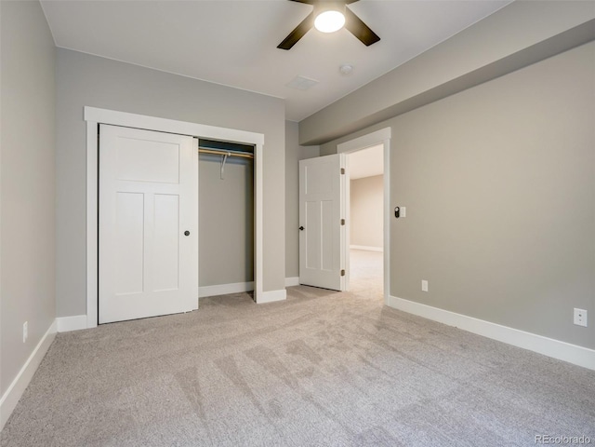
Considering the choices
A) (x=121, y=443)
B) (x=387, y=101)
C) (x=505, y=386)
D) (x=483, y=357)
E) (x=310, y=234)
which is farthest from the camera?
(x=310, y=234)

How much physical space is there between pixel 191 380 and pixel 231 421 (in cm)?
53

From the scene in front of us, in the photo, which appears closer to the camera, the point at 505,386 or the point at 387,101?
the point at 505,386

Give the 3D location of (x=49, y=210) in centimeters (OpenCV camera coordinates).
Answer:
(-213, -11, 249)

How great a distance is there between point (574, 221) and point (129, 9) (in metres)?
3.75

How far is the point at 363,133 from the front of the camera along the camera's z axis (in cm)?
403

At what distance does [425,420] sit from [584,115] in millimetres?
2347

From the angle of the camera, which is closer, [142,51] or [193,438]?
[193,438]

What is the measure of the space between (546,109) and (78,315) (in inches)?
176

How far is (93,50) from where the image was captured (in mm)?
2801

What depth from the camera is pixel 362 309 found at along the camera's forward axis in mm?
3439

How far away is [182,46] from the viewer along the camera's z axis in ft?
8.99

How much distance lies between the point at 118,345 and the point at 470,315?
3.20 m

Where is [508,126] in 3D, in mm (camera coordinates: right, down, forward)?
(1826, -842, 2510)

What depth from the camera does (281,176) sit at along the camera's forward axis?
3.90 metres

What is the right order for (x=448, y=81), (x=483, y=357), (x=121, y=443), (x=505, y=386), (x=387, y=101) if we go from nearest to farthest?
(x=121, y=443) < (x=505, y=386) < (x=483, y=357) < (x=448, y=81) < (x=387, y=101)

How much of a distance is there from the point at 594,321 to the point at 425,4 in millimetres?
2625

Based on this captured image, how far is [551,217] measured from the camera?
7.39ft

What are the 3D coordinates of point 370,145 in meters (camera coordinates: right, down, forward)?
(0.99, -1.05, 3.92)

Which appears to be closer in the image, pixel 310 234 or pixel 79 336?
pixel 79 336

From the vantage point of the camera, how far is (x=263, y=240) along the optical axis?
3.78 m

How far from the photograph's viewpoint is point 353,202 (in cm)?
1120

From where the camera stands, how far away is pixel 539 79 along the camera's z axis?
91.0 inches
